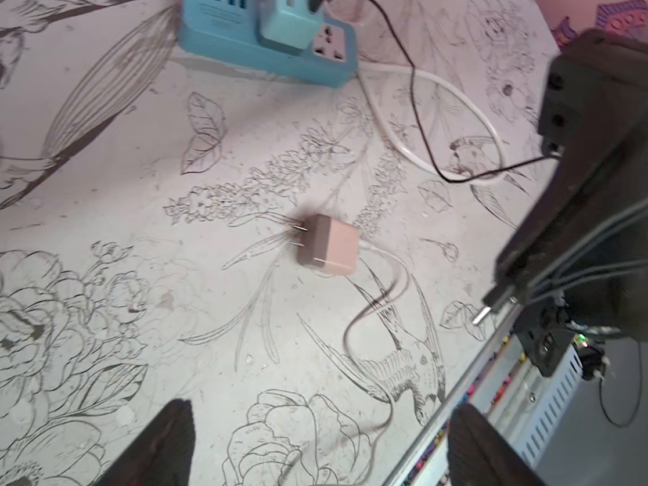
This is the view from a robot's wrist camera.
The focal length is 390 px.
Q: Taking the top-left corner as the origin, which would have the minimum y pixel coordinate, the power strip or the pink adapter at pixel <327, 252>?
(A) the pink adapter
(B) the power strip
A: B
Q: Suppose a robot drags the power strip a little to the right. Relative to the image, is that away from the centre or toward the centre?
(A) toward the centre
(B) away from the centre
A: A
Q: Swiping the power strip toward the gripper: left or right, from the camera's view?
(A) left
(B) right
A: B
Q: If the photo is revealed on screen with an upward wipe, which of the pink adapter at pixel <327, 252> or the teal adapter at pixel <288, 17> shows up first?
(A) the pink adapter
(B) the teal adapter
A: A
